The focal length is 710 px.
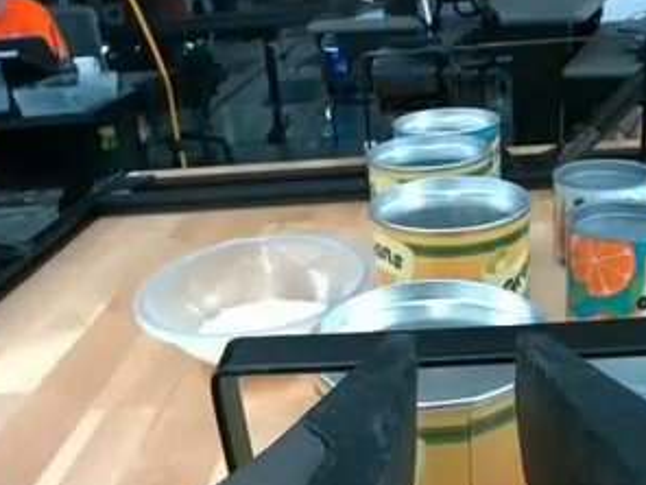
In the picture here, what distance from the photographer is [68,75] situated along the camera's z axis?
2.17 m

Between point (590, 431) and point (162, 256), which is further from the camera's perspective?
point (162, 256)

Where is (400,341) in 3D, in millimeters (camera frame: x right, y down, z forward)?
(12, 14, 102)

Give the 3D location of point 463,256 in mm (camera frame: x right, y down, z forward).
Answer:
(54, 5, 263)

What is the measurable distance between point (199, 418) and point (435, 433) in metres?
0.28

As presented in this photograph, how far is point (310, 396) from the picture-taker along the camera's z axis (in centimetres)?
42.9

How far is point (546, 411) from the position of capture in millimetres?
85

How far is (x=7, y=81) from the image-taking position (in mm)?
2027

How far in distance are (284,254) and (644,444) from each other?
470mm

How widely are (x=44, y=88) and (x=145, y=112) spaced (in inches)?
16.41

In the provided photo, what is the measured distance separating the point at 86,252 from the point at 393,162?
1.414 feet

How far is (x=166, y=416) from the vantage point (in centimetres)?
42.9

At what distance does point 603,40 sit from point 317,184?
64.4cm

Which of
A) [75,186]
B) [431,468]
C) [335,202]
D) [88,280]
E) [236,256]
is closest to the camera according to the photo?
[431,468]

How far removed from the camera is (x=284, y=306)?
520 millimetres

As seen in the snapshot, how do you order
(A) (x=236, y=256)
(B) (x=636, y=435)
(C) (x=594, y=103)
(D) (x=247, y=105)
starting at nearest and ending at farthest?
(B) (x=636, y=435), (A) (x=236, y=256), (C) (x=594, y=103), (D) (x=247, y=105)

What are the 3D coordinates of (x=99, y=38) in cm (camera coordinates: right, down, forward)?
(-85.8, -79.3, 283.2)

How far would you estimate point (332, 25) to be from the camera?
117.6cm

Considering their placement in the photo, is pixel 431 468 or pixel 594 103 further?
pixel 594 103

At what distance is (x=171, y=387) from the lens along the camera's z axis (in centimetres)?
46.0

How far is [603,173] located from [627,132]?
0.41 m

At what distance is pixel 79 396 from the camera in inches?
18.22
